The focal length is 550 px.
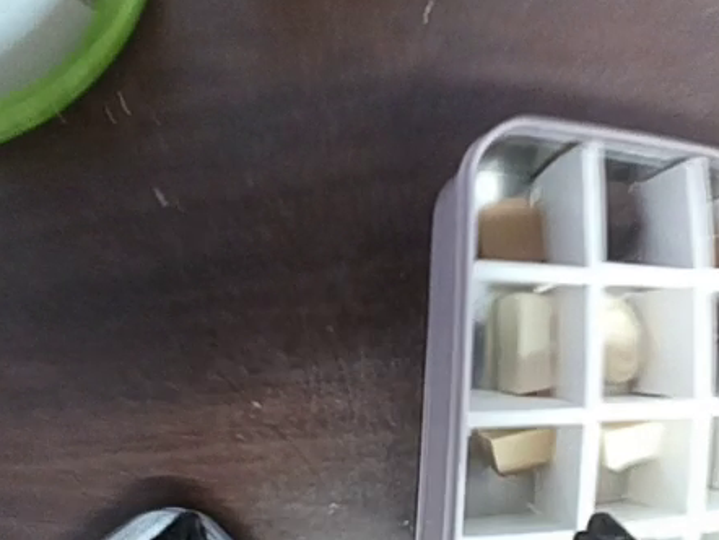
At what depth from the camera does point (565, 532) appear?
153mm

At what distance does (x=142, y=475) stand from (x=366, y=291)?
0.116 m

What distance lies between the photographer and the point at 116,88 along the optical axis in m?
0.217

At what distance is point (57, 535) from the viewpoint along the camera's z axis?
0.615ft

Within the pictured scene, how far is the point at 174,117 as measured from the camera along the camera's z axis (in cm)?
21.7

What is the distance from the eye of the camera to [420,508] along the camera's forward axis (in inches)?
7.76

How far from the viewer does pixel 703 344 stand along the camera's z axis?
0.535ft

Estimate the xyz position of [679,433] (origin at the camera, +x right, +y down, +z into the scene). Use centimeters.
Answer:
(11.4, 5.9, 16.7)

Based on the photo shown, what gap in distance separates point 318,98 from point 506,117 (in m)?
0.081

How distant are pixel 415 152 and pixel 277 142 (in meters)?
0.057

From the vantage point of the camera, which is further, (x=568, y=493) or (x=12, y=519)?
(x=12, y=519)

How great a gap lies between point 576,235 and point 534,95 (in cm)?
8.6

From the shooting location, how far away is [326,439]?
0.659 feet

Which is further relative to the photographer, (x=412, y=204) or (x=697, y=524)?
(x=412, y=204)

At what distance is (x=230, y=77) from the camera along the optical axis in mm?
221

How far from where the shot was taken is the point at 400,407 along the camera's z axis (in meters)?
0.204

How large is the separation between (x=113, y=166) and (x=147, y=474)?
0.126 meters

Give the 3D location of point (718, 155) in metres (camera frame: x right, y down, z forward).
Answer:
(0.138, -0.044, 0.176)

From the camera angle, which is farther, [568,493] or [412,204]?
[412,204]

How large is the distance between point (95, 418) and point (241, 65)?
15.9 cm

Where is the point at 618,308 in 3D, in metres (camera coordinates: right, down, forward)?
(0.100, 0.015, 0.195)
